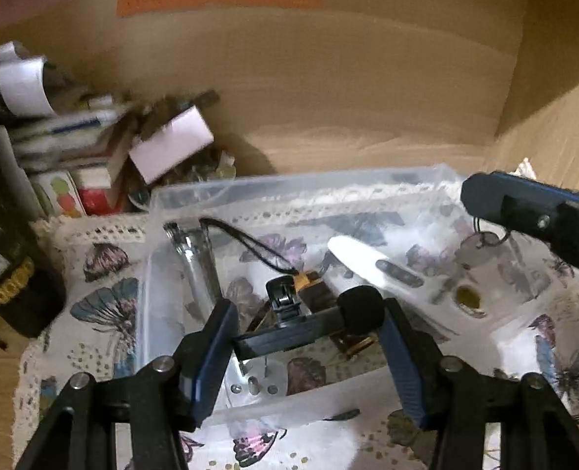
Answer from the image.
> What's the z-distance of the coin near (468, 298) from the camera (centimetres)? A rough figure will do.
Roughly 19 centimetres from the viewpoint.
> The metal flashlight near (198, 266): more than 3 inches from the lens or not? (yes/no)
Yes
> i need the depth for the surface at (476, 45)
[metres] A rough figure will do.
Roughly 0.29 metres from the viewpoint.
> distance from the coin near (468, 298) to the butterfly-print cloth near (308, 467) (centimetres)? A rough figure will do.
Best guess: 16 centimetres.
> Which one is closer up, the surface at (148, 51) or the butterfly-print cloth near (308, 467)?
The butterfly-print cloth near (308, 467) is nearer.
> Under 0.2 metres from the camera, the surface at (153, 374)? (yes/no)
Yes
